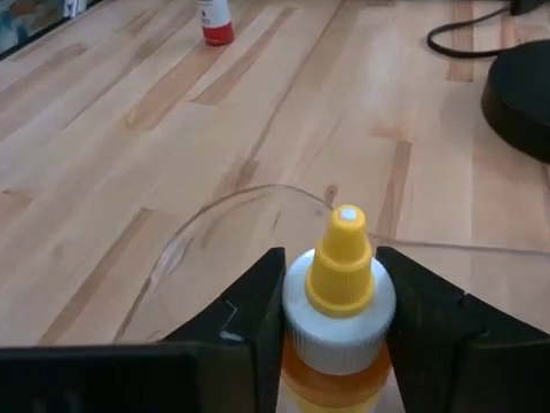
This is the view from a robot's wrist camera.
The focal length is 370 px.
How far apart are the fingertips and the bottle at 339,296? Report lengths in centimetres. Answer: Around 3cm to the bottle at 339,296.
